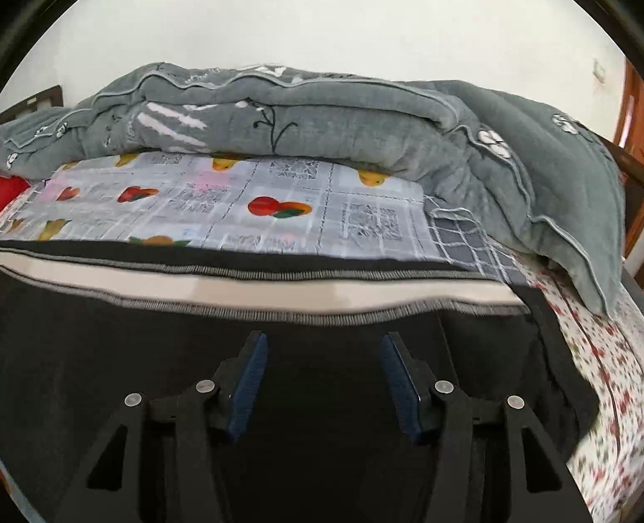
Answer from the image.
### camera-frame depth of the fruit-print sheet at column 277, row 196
34 centimeters

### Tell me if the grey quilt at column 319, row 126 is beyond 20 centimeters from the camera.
Yep

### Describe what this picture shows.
A black two-jawed gripper with blue pads is held over black fabric with a pale stripe, on a bed with a fruit-print cloth and a bunched-up grey quilt against a white wall.

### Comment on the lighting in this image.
The scene is brightly and fairly evenly lit, with a pale wall behind.

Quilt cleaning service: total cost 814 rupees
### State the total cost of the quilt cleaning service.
The quilt cleaning service costs 814 rupees in total.

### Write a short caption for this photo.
A gripper reaches over black fabric laid on a bed.

